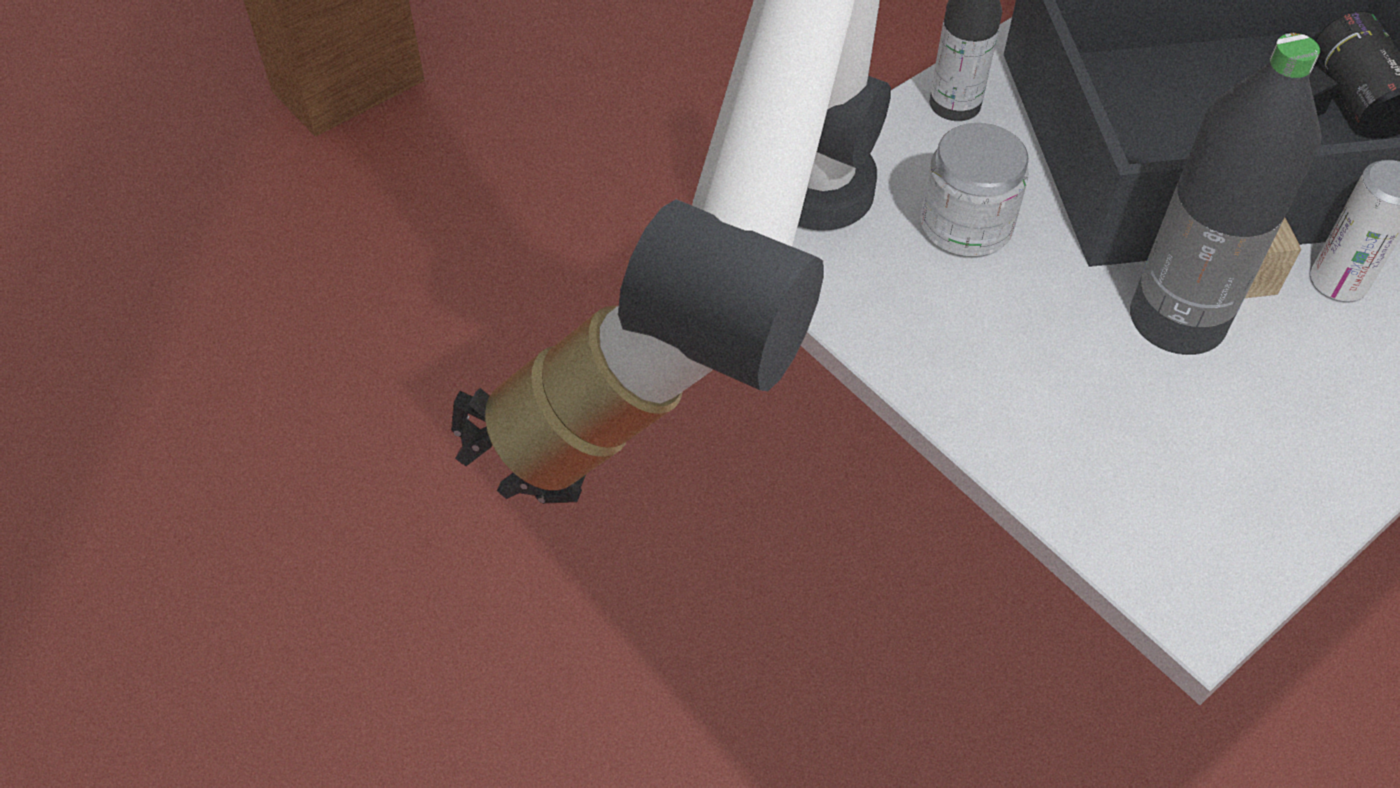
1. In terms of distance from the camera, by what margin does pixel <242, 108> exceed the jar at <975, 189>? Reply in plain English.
From the camera, pixel <242, 108> is more distant than the jar at <975, 189> by 1.41 meters.
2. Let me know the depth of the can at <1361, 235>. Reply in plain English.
From the viewpoint of this photo, the can at <1361, 235> is 1.22 meters away.
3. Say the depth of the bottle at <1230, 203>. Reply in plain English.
The z-distance from the camera to the bottle at <1230, 203> is 1.11 meters.
